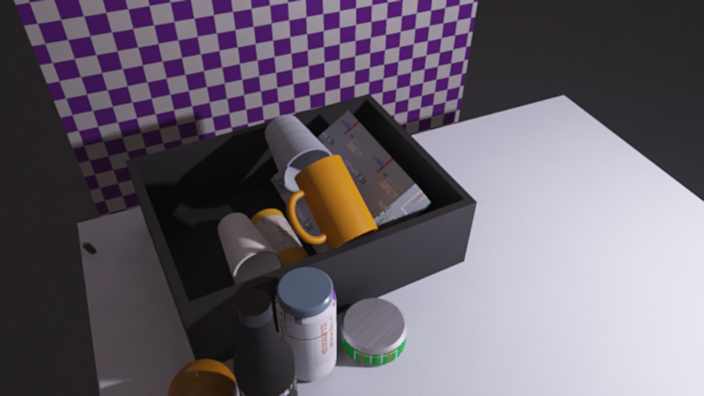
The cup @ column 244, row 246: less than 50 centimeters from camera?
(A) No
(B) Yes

A

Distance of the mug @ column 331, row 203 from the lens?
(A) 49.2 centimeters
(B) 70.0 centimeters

B

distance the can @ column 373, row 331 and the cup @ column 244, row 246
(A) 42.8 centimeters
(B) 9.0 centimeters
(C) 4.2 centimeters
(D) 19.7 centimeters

D

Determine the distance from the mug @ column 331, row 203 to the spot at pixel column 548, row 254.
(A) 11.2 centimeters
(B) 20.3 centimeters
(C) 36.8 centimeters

C

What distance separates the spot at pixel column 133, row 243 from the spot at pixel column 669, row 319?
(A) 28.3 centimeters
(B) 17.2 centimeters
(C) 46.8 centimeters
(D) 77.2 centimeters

D

